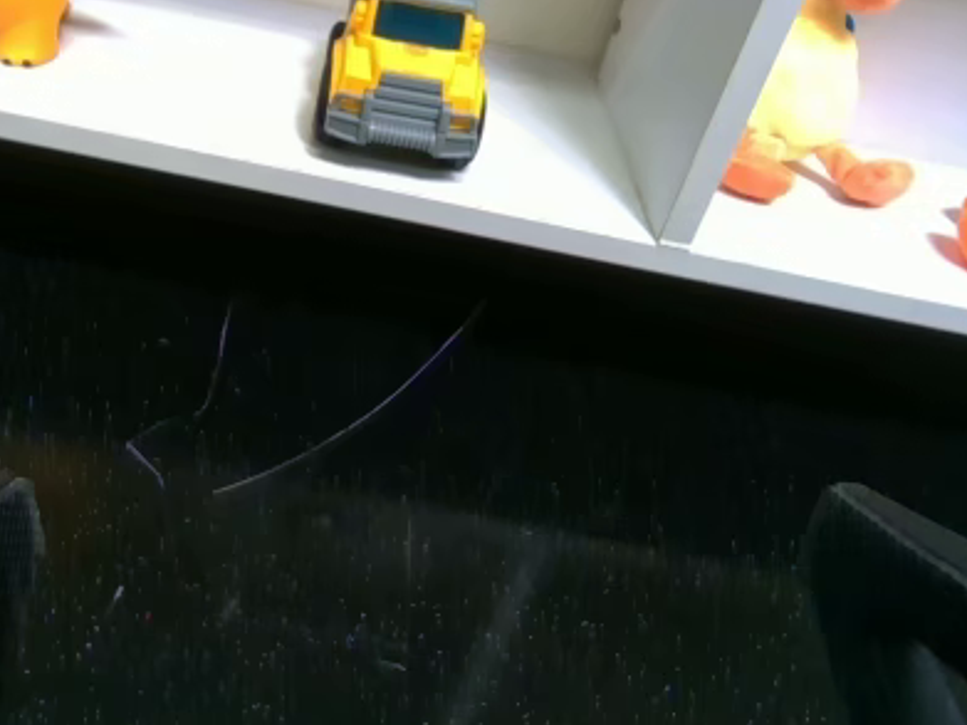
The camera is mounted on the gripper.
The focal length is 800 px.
[request] What distance lies between the yellow truck at (404, 92) and the tips of the gripper?
[reply] The fingertips are 0.217 m from the yellow truck at (404, 92).
[request] left or right to line up w/ the plush duck at (800, 117)?
[reply] Confirmed: right.
[request] Compute the distance along the gripper's forward axis from the finger tips to the plush duck at (800, 117).
[reply] Roughly 0.291 m ahead of the tips.
